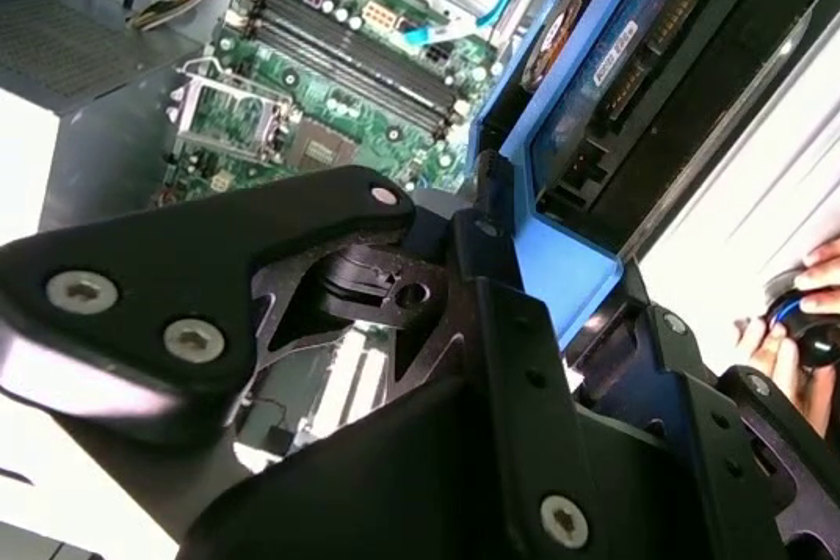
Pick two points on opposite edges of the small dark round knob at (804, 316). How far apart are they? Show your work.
Real size ≈ 6.1 cm
Edges: (785, 294), (839, 358)
Apparent size = √((839 − 785)² + (358 − 294)²) = 84 px
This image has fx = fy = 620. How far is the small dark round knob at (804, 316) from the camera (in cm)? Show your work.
Depth = focal length × real size / apparent size = 620 × 6.1 / 84 = 45.0 cm
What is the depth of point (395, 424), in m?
0.075
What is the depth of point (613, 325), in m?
0.135
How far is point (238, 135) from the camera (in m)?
0.425
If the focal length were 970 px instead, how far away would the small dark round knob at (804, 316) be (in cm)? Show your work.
Depth = focal length × real size / apparent size = 970 × 6.1 / 84 = 70.4 cm
